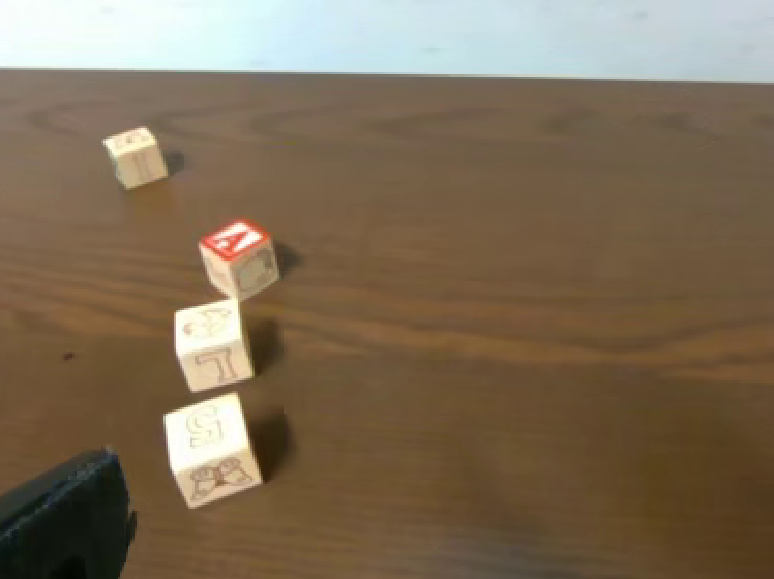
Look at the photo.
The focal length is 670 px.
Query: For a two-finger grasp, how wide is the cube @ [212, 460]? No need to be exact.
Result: The breadth of the cube @ [212, 460] is about 3 centimeters.
